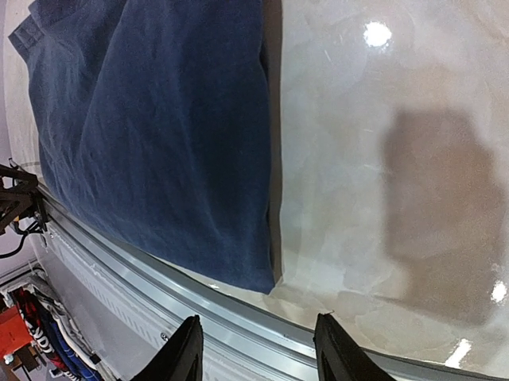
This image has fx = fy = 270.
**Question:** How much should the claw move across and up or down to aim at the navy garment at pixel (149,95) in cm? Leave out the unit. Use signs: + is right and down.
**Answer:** (-5.2, -7.8)

